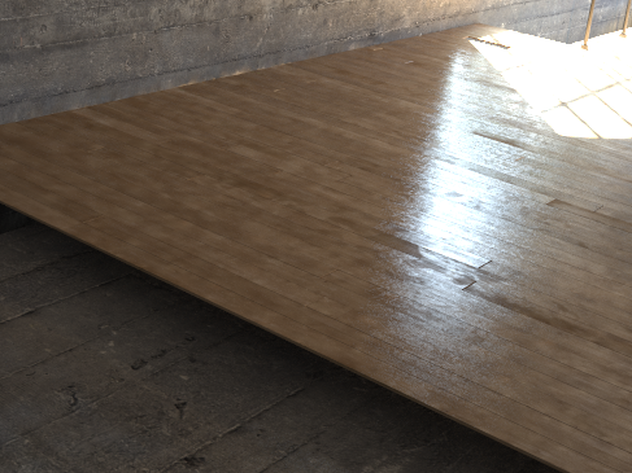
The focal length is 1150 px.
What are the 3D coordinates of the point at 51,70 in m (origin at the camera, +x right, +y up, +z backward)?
(-0.87, 0.53, -3.68)

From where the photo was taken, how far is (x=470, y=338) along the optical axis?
269 cm

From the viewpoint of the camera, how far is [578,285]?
305 centimetres

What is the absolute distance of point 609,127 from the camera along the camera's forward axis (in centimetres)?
454

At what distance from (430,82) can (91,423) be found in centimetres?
288

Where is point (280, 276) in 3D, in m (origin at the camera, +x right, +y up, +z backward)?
(-0.09, -0.09, -2.84)

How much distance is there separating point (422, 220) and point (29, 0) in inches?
54.9

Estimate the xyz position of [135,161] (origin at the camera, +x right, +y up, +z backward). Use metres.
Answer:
(-0.54, 0.22, -3.45)

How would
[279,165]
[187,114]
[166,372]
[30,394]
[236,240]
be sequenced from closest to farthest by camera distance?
[30,394]
[166,372]
[236,240]
[279,165]
[187,114]

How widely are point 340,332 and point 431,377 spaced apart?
237 mm

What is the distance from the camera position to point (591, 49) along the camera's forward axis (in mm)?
5911

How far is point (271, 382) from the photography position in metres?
2.54

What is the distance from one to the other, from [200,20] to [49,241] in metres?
1.49

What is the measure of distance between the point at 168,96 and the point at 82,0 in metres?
0.56

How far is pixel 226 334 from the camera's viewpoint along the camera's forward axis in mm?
2704

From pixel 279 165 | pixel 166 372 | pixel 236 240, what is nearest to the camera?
pixel 166 372

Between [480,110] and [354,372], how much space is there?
2250mm

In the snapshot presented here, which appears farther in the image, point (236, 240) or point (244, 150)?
point (244, 150)

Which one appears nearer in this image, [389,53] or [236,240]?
[236,240]

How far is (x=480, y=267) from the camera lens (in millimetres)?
3072

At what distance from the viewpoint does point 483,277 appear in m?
3.01

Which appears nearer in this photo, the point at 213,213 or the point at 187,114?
the point at 213,213

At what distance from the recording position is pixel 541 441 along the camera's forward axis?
2333 mm
